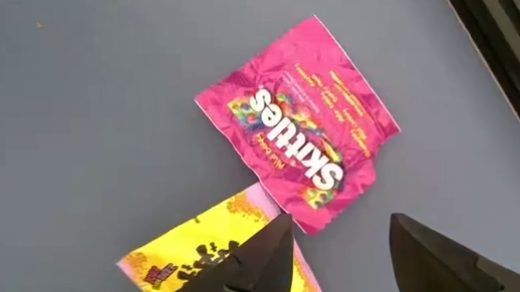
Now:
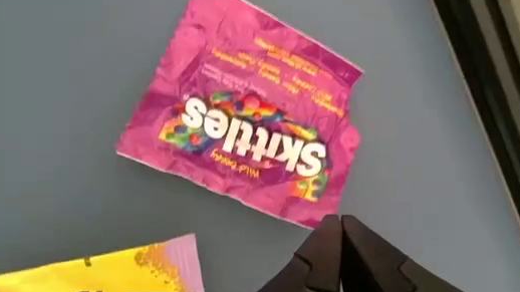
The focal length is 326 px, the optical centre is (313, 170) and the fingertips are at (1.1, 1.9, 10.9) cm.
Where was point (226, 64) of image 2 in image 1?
[300, 78]
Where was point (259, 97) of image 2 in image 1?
[312, 111]
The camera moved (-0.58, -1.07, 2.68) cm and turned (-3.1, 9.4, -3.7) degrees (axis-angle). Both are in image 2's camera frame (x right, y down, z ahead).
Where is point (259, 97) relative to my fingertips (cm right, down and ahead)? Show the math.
Same point in image 1: (312, 111)
Lens distortion: small
Corrected for the turn = (312, 111) rotated by (3.1, -9.4, 3.7) degrees = (262, 90)
Disparity in y = 90 - 97 = -7 px, too small to triangulate
Depth by eye ≈ 12.6 cm
Right of the camera = (x - centre x) · depth / focal length = (259 - 313) · 12.6 / 326 = -2.1 cm
Down from the camera = (y - centre y) · depth / focal length = (97 - 170) · 12.6 / 326 = -2.8 cm
From the fingertips = (right, down, depth) - fingertips = (-2.1, -2.8, 12.6) - (1.1, 1.9, 10.9) = (-3.2, -4.7, 1.7) cm
Would closing now pinch that exact spot? no
